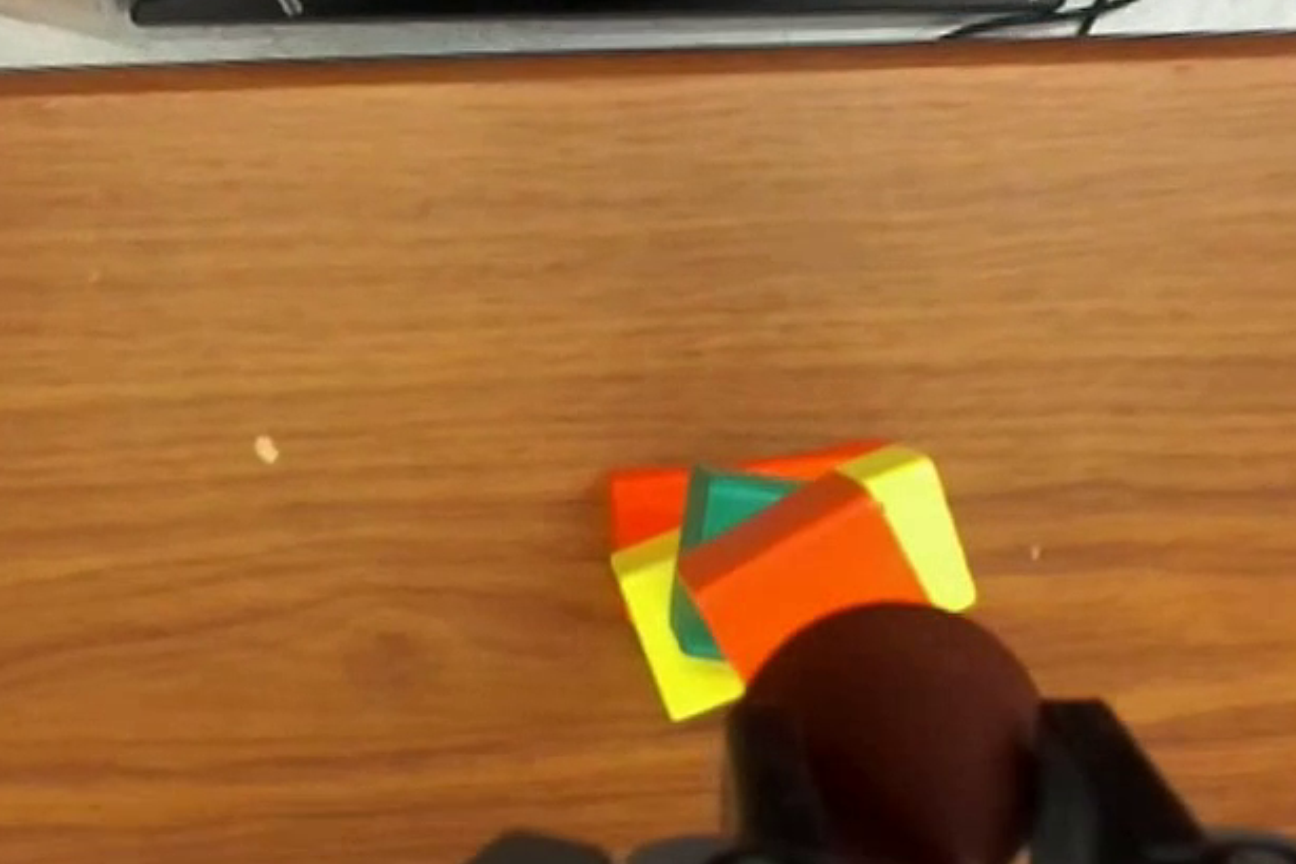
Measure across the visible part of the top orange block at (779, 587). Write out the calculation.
Physical size ≈ 3.0 cm
Opposite edges: (708, 626), (890, 529)
Size in the image = √((890 − 708)² + (626 − 529)²) = 206 px
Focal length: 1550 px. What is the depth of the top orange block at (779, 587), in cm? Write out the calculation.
Distance = focal length × physical size ÷ size in the image = 1550 × 3.0 ÷ 206 = 22.6 cm
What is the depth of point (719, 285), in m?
0.318
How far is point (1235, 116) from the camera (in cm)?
31.9
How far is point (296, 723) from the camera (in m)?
0.330
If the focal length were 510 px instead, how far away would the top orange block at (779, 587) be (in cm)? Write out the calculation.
Distance = focal length × physical size ÷ size in the image = 510 × 3.0 ÷ 206 = 7.4 cm
